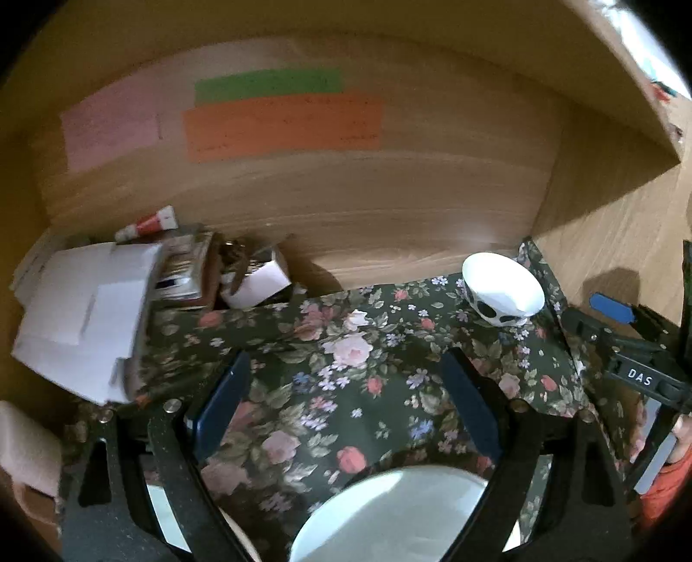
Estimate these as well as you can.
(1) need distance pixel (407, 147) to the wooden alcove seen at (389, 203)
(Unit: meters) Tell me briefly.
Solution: Approximately 0.076 m.
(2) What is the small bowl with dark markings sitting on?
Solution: the floral cloth
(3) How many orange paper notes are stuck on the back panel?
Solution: one
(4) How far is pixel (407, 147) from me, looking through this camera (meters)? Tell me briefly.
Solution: I'd estimate 0.274 m.
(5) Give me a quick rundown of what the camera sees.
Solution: A wood-panelled nook with a dark floral cloth laid over the surface and paper notes stuck to the back panel. There's a small white bowl with dark markings at the back right, larger pale round dishes at the bottom, and a pile of papers and odds and ends on the left. Black gripper jaws with blue pads reach in from the bottom, and another black device with part of a hand shows at the right edge.
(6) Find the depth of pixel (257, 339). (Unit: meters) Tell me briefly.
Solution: The camera is 0.258 m from pixel (257, 339).
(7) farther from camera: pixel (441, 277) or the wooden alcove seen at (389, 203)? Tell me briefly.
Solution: Probably pixel (441, 277).
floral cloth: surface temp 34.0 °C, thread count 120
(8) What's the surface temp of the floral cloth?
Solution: 34.0 °C
